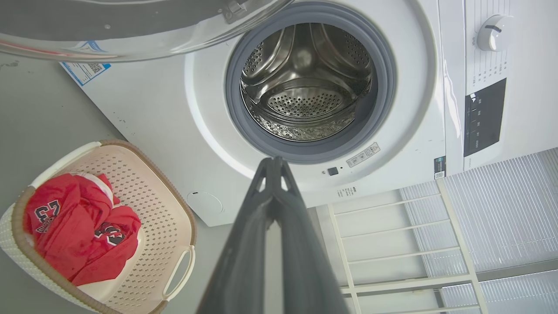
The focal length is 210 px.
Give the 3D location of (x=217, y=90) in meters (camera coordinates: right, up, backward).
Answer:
(-0.127, 0.131, -0.467)

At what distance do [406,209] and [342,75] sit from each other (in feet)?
5.497

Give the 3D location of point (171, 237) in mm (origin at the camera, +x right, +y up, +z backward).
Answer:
(-251, -210, -514)

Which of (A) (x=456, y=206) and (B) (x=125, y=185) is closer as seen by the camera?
(B) (x=125, y=185)

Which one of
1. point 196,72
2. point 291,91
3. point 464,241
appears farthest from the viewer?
point 464,241

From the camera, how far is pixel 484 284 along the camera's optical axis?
5.480ft

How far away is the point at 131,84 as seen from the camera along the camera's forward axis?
45.8cm

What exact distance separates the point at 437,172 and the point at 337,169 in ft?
0.767

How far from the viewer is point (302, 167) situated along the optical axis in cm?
56.2

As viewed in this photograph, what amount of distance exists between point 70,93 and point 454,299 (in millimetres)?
2667

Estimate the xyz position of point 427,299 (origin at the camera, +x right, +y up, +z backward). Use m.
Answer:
(1.261, -1.241, -1.713)

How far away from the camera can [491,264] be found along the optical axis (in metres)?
1.686

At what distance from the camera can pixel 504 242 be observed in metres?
1.686

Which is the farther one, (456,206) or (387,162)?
(456,206)

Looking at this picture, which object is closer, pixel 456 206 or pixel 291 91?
pixel 291 91

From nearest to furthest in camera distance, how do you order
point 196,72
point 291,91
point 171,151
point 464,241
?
1. point 196,72
2. point 171,151
3. point 291,91
4. point 464,241

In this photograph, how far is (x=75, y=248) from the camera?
0.335 m

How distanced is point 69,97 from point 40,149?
140 mm

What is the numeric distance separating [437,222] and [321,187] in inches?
72.97

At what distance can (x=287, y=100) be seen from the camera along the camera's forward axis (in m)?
0.877

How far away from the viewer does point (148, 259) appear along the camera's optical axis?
1.613ft

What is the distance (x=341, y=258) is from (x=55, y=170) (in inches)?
87.92

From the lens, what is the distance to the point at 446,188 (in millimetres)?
1842
